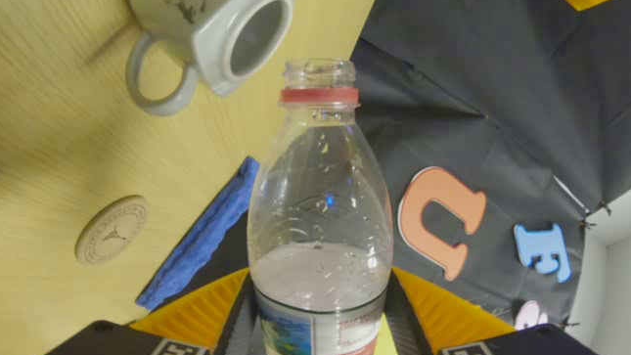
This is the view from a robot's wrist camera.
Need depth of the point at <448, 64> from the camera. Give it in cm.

~98.0 cm.

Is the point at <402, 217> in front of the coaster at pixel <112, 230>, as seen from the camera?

No.

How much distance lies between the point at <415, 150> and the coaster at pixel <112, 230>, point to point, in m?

~0.822 m.

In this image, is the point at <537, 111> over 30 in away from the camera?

Yes.

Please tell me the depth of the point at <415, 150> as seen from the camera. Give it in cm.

~91.1 cm.

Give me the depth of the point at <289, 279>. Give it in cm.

~11.0 cm.

